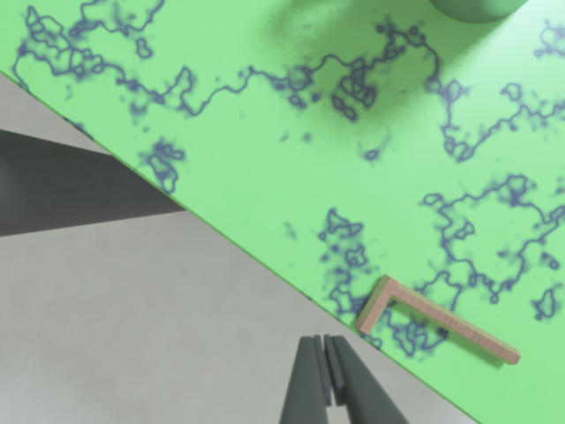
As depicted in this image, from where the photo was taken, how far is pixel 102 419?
1.135 meters

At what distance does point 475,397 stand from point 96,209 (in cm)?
38.4

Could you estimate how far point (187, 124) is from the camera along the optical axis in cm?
20.2

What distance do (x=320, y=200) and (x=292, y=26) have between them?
3.58 inches

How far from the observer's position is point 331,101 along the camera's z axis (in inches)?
7.88

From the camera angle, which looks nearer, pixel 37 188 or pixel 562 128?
pixel 562 128

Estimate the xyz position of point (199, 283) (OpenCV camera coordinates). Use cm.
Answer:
(-24.1, 20.8, 111.5)

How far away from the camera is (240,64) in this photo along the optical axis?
200mm

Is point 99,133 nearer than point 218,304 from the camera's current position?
Yes

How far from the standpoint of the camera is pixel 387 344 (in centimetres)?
20.5

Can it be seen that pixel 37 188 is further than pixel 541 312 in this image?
Yes

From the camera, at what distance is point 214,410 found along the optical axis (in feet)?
3.705

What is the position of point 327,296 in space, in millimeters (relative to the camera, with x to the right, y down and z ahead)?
(24, 45, 204)

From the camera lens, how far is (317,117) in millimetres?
201

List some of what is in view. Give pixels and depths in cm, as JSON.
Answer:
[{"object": "hex key", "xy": [433, 314], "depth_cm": 19.6}]

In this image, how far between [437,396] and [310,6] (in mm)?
1203

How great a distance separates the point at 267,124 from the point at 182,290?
0.996 m

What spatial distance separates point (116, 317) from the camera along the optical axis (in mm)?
1122
